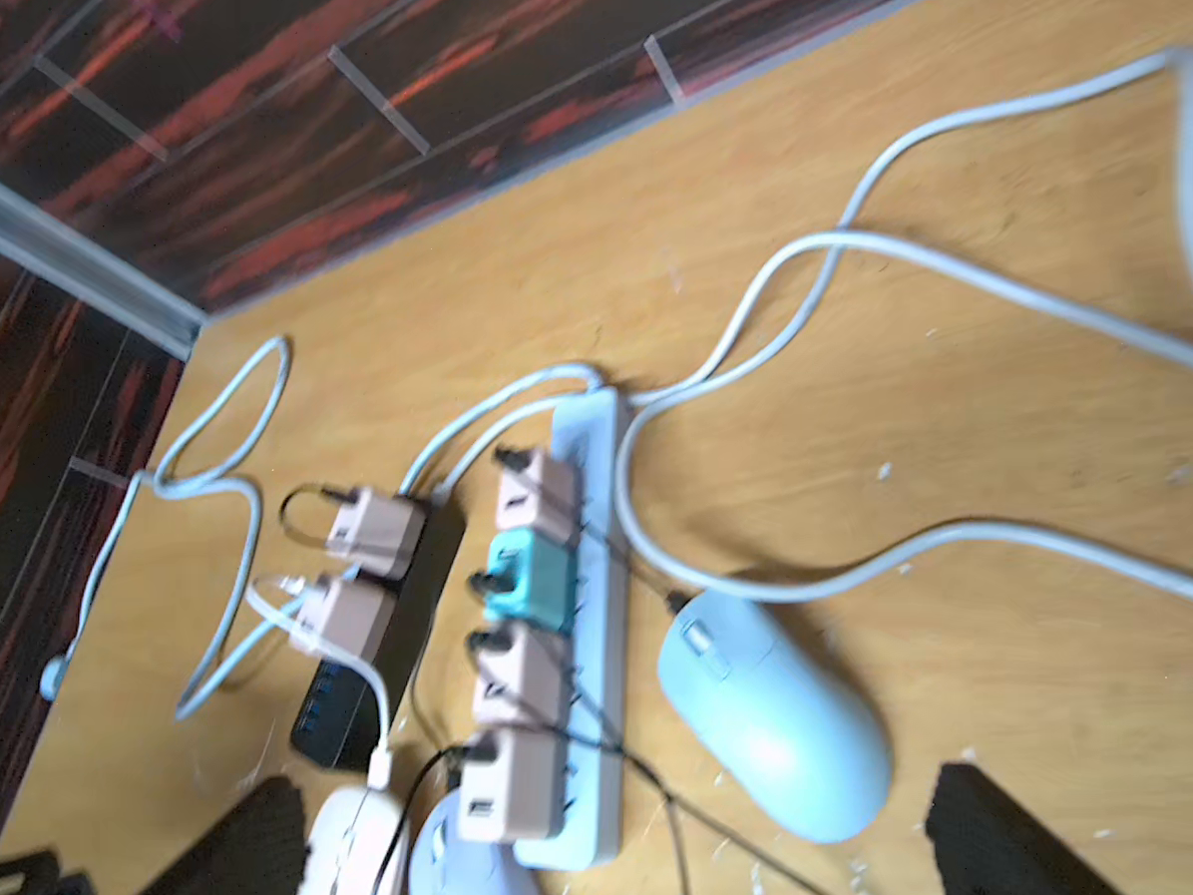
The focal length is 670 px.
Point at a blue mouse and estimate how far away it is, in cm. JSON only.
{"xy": [780, 718], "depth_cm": 27.0}
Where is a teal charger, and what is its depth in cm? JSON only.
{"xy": [527, 577], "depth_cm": 31.9}
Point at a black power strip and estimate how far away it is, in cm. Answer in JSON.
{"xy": [334, 731], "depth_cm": 39.7}
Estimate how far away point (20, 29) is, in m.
0.529
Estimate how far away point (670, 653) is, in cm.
31.9
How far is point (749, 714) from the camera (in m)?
0.276
